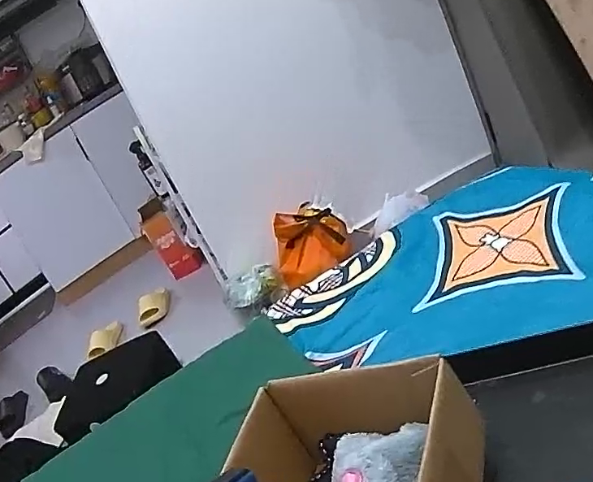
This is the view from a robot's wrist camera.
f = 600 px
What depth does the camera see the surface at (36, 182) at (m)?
Roughly 2.65 m from the viewpoint.
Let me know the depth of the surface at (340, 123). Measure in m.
I'd say 1.73 m.
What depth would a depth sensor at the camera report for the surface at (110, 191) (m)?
It's 2.76 m away.
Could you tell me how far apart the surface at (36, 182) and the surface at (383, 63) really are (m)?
About 1.74 m, straight-line.
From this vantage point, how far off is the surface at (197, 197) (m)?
I'd say 1.71 m.
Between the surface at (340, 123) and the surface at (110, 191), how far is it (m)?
Just about 1.44 m.
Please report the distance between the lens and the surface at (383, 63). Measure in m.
Estimated at 1.71 m.
